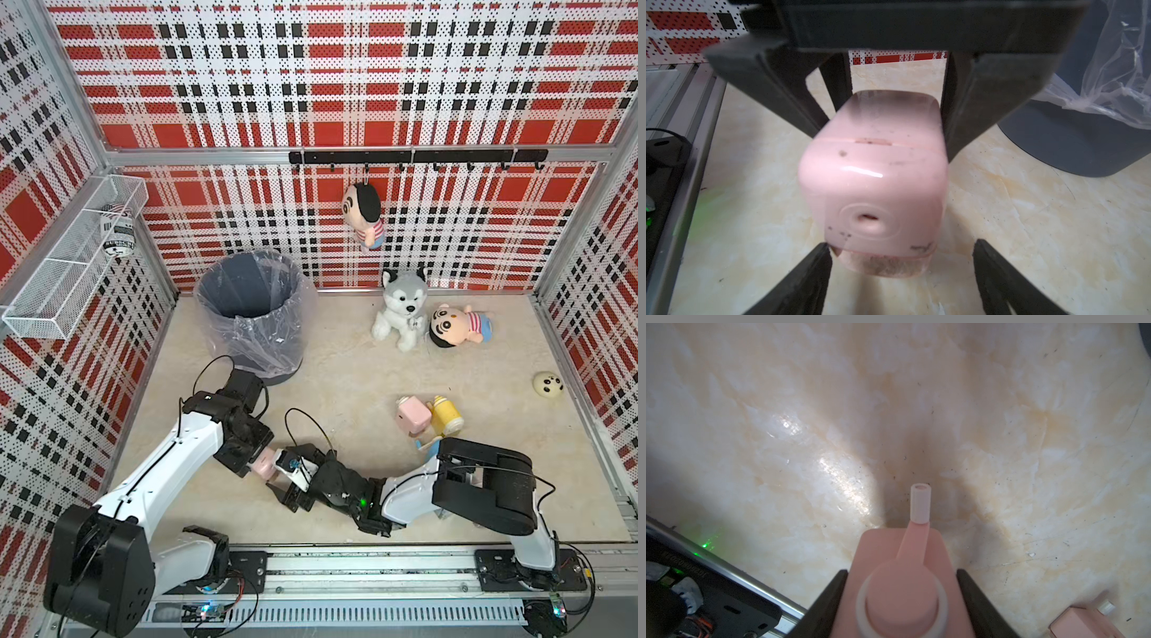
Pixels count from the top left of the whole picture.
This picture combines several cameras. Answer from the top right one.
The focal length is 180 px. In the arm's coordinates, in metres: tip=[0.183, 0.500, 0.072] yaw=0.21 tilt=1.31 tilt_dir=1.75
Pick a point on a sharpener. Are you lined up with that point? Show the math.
Sharpener: at (875, 177)
Going straight down, the gripper lands at: (901, 255)
Gap right in the image ≈ -0.014 m
Gap up in the image ≈ -0.002 m
Image right, in the arm's axes = (cos(yaw), sin(yaw)) = (cos(0.21), sin(0.21)) = (0.978, 0.208)
Image up, in the arm's axes = (-sin(yaw), cos(yaw)) = (-0.208, 0.978)
Move = gap right · image right + gap up · image up = -0.014 · (0.978, 0.208) + (-0.002) · (-0.208, 0.978) = (-0.013, -0.005) m
New position = tip + move = (0.183, 0.500) + (-0.013, -0.005) = (0.170, 0.495) m
Distance to move = √((-0.013)² + (-0.005)²) = 0.014 m
Lined up (within 0.02 m)? 0.014 < 0.02, so yes
